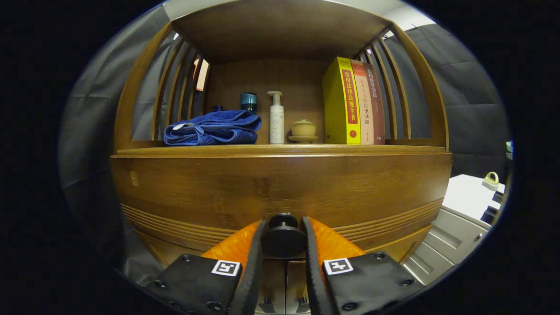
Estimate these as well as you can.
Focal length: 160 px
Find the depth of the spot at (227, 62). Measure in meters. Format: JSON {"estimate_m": 0.519}
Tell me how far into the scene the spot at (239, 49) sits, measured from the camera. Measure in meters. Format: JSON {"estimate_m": 0.457}
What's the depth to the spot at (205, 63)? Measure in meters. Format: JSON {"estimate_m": 0.466}
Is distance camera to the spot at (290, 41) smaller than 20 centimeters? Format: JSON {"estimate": false}
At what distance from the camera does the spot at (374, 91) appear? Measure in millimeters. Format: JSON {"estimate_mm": 360}
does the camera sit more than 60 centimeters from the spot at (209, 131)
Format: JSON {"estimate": false}
